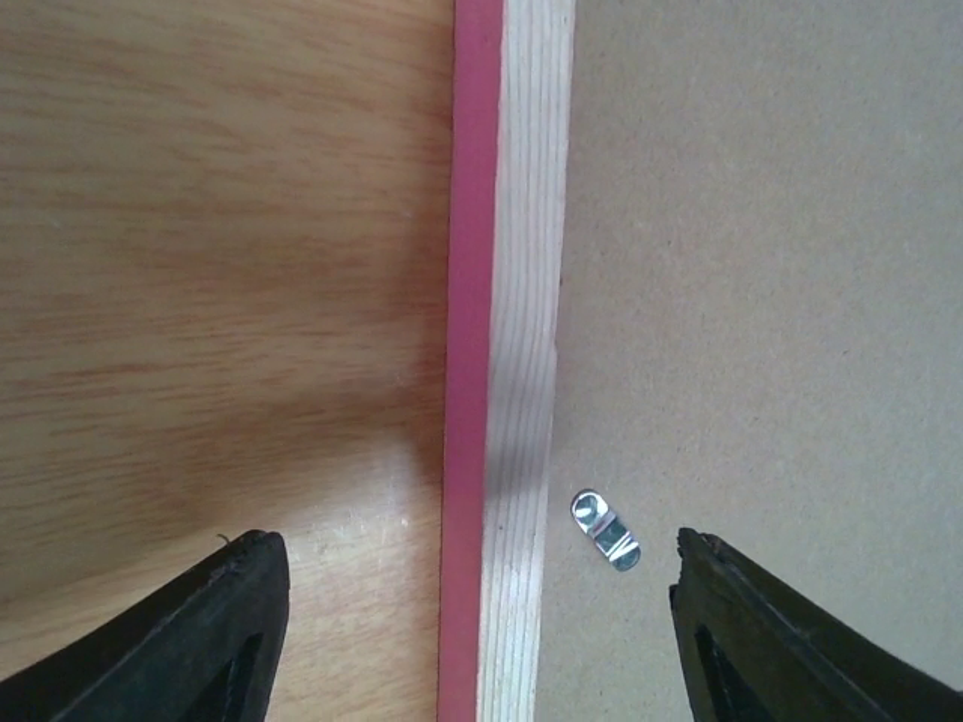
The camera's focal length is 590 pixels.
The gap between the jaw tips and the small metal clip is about 0.046 m.
